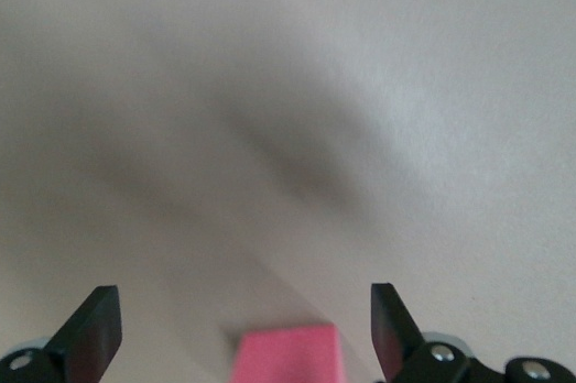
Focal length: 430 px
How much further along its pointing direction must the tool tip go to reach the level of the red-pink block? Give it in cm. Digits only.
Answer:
6.9
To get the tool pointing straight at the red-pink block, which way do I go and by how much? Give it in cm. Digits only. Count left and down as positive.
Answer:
[-1.5, 7.8]
